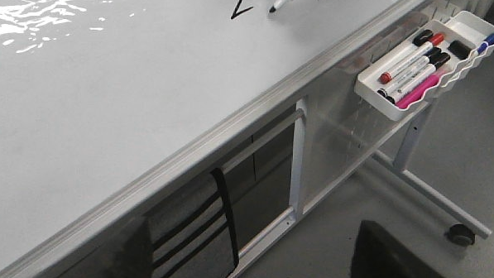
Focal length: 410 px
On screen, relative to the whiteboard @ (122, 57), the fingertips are lower.
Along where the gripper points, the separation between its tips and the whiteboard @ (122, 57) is 208 millimetres.
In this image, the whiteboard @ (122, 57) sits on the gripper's left.
